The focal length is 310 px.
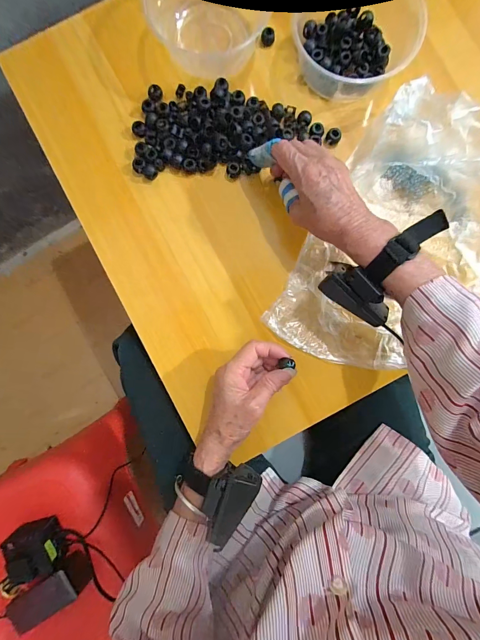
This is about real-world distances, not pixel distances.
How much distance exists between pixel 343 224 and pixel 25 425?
3.385 feet

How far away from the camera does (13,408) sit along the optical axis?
896 millimetres

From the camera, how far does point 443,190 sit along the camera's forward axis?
360 millimetres

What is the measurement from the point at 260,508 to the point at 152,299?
0.30 metres

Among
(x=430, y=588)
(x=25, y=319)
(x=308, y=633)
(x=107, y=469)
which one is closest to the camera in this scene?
(x=308, y=633)

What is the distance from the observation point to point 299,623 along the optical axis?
0.22m

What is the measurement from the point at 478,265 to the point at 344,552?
1.107 feet

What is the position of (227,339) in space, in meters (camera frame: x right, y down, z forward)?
(-0.015, 0.023, 0.374)

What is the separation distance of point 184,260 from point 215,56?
263 mm

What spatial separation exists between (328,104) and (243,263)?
228 mm

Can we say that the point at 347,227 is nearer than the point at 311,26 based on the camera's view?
Yes

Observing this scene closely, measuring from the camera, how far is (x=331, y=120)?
0.38m

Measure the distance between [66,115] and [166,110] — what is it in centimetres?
12.8

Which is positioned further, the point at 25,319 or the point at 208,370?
the point at 25,319

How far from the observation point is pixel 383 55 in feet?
1.19

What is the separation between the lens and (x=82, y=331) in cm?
93.3

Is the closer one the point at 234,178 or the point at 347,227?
the point at 347,227

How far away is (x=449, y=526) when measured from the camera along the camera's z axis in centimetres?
37.0

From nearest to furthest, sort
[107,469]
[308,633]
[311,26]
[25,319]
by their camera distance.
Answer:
[308,633]
[311,26]
[107,469]
[25,319]

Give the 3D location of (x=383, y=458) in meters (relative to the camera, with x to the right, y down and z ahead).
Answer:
(0.181, 0.175, 0.389)

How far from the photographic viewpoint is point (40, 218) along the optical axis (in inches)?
32.08

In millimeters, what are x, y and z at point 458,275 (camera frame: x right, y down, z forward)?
(259, -53, 365)

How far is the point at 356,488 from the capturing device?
15.09 inches
